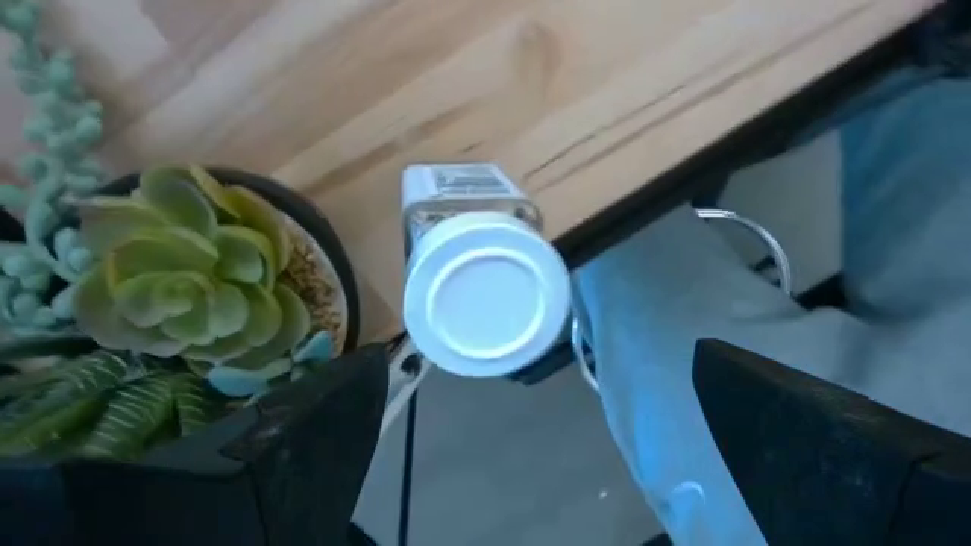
By how much, and which way, is the white round lid off to the side of the gripper? A rough figure will do. 1 cm to the left
tcp to the white round lid along the approach axis, how far
A rough figure will do. Approx. 2 cm
